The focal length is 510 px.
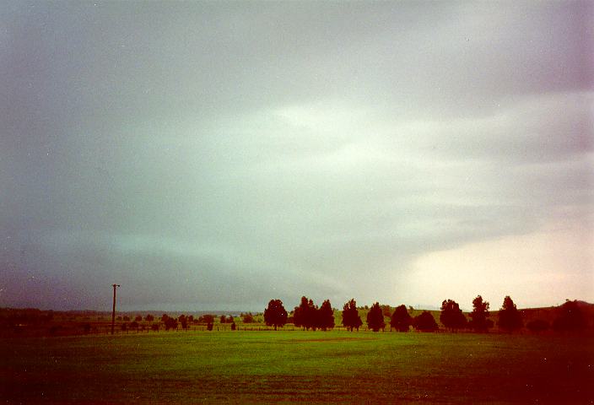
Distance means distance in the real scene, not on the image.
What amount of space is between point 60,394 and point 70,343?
4257cm

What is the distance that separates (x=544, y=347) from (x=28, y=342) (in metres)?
64.4

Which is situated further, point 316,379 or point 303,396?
point 316,379

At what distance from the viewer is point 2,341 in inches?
2586

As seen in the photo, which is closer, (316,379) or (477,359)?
(316,379)

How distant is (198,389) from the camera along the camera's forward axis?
25.2 metres

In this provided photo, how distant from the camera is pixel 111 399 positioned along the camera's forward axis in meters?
22.8

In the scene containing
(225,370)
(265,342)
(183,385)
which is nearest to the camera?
(183,385)

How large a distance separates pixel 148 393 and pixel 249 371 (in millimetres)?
9200

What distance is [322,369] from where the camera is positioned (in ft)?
113

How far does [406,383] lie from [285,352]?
2392 cm

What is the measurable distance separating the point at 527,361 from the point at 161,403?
3248 centimetres

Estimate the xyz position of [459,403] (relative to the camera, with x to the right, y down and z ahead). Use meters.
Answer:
(7.03, 8.71, 22.06)

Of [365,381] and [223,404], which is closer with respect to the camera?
[223,404]

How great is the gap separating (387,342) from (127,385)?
50797 mm

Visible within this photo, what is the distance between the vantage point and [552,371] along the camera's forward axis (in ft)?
113

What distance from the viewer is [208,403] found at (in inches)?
846

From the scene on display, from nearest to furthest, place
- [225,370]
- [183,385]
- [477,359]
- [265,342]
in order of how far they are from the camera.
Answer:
1. [183,385]
2. [225,370]
3. [477,359]
4. [265,342]

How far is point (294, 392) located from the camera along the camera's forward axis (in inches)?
953

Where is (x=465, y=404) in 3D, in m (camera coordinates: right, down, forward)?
(7.22, 8.66, 21.86)

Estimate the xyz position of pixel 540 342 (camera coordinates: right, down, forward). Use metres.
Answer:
(37.54, 21.54, 78.62)

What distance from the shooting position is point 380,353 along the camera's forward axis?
4909 cm

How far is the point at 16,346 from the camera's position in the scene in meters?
56.9
